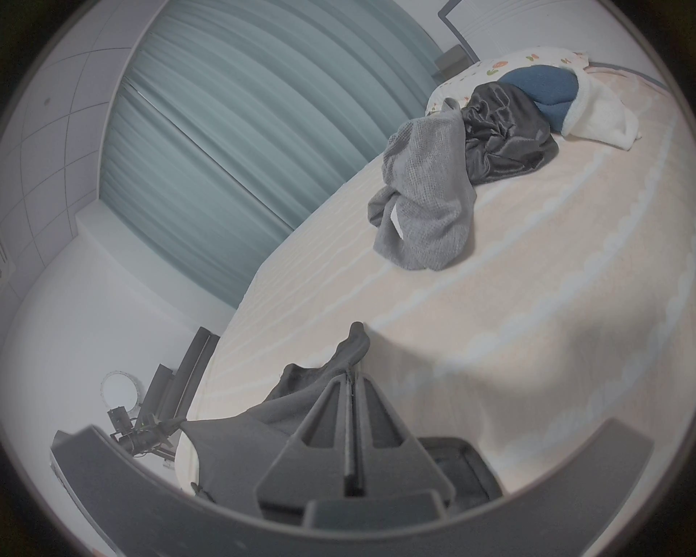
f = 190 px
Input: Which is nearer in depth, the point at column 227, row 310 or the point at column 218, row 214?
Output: The point at column 218, row 214.
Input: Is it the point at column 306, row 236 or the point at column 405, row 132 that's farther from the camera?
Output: The point at column 306, row 236.
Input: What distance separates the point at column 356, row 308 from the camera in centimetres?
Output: 25.3 cm.
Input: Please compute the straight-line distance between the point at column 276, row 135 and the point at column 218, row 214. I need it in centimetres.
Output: 88.4 cm.
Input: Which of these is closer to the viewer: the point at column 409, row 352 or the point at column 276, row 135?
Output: The point at column 409, row 352.
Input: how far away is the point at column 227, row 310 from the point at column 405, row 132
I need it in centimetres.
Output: 275.4 cm.
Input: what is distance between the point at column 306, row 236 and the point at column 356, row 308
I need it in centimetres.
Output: 61.2 cm.
